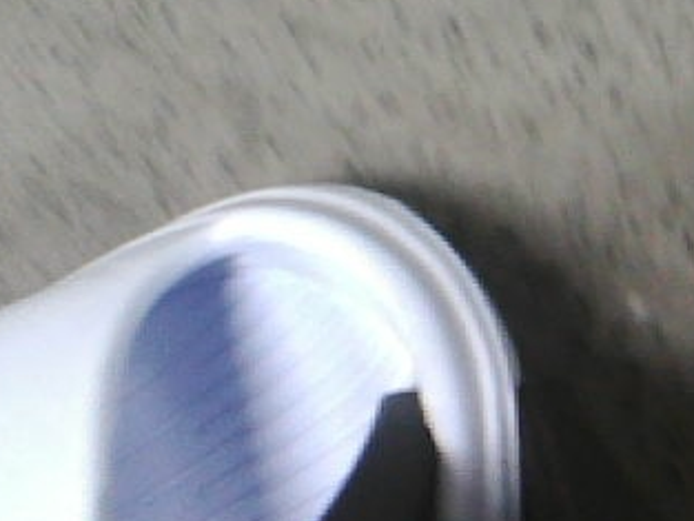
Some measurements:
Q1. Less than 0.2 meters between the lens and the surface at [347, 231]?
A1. Yep

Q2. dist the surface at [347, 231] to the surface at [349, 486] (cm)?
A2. Approx. 5.3 centimeters

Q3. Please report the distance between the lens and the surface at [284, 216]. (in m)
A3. Approx. 0.151 meters

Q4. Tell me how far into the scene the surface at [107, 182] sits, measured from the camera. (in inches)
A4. Approx. 8.7 inches

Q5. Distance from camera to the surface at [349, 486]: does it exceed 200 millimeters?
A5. Nope

